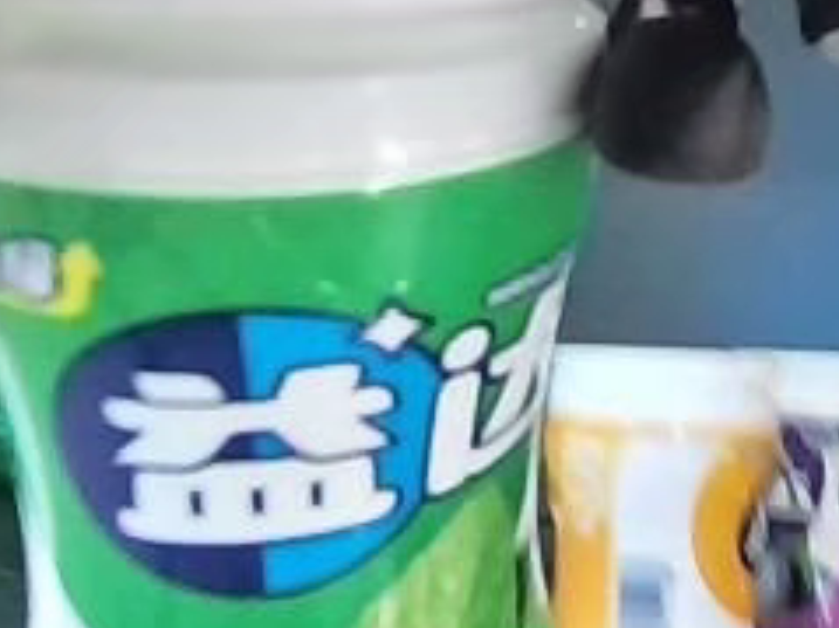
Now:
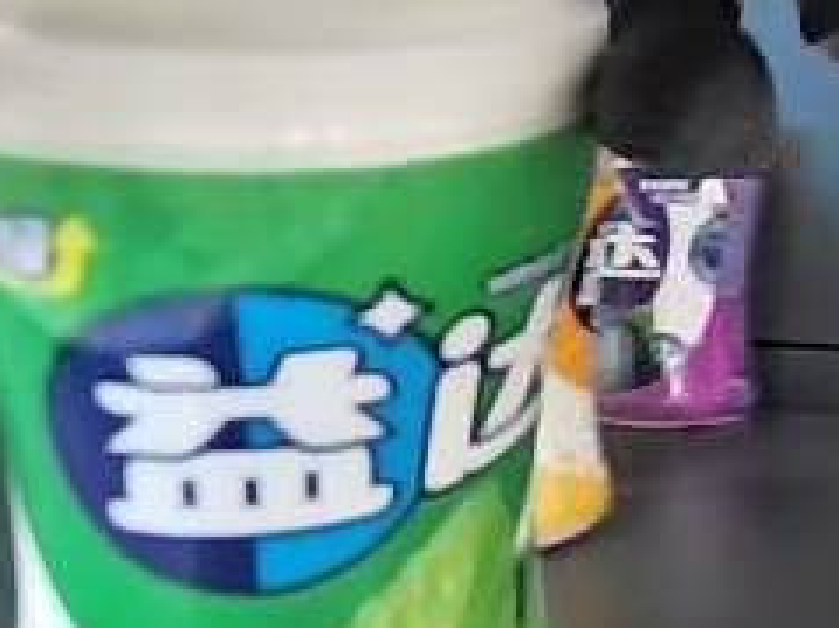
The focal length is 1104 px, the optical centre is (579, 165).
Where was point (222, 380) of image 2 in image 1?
moved
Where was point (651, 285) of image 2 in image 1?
[807, 526]
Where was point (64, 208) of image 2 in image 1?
moved
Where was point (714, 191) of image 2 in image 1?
out of view
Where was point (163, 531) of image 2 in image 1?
moved
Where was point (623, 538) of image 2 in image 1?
out of view
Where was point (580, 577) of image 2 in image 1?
out of view
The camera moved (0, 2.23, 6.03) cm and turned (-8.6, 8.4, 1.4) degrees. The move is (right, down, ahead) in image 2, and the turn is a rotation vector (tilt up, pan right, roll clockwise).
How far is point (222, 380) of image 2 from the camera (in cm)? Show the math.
Same point in image 1: it moved, so can't triangulate
Depth ≈ 8.4 cm
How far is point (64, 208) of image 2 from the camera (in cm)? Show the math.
Same point in image 1: it moved, so can't triangulate
Depth ≈ 7.9 cm
